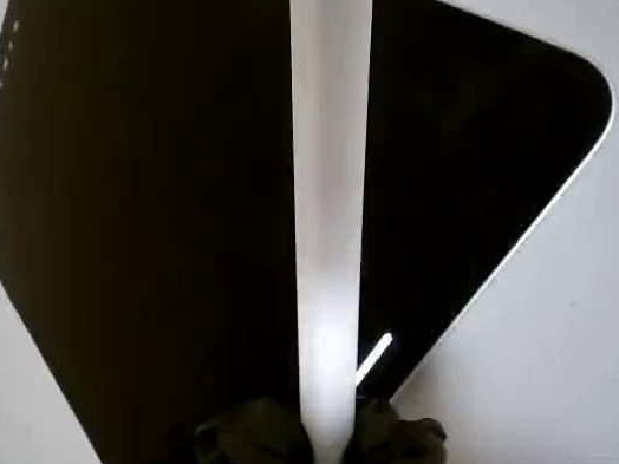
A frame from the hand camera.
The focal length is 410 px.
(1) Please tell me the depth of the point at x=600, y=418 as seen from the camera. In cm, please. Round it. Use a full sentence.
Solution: The range from the camera to the point at x=600, y=418 is 11 centimetres.
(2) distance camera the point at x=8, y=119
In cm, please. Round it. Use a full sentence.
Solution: Measured from the camera, the point at x=8, y=119 is 24 centimetres away.
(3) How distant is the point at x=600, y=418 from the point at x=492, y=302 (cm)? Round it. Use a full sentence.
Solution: The actual distance between the point at x=492, y=302 and the point at x=600, y=418 is close to 4 centimetres.
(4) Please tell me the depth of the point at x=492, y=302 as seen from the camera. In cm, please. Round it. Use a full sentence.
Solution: The z-distance from the camera to the point at x=492, y=302 is 12 centimetres.
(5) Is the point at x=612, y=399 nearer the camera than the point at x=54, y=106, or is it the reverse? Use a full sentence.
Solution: Weighing the point at x=612, y=399 against the point at x=54, y=106 for camera distance, the nearer is the point at x=612, y=399.
